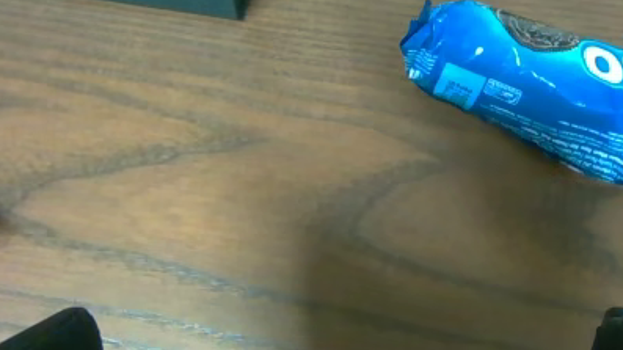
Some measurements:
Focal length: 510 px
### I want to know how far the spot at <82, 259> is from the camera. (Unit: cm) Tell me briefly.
In camera coordinates, the spot at <82, 259> has a depth of 20.7 centimetres.

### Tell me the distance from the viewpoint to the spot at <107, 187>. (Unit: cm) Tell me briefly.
In this image, the depth of the spot at <107, 187> is roughly 21.7 centimetres.

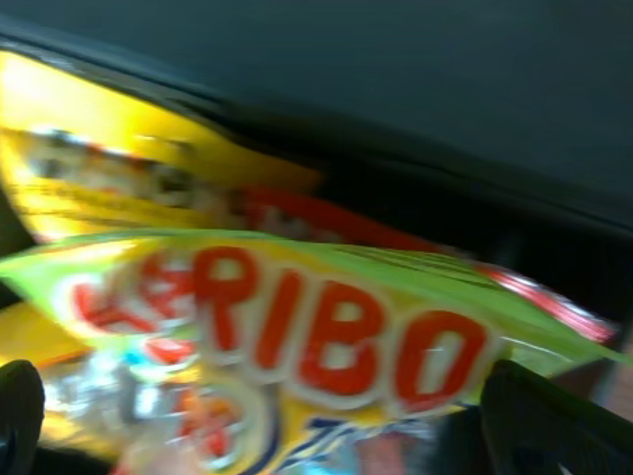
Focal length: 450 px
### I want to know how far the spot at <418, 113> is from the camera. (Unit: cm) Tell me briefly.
In camera coordinates, the spot at <418, 113> has a depth of 12.0 centimetres.

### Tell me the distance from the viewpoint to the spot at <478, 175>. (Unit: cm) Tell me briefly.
In this image, the depth of the spot at <478, 175> is roughly 12.1 centimetres.

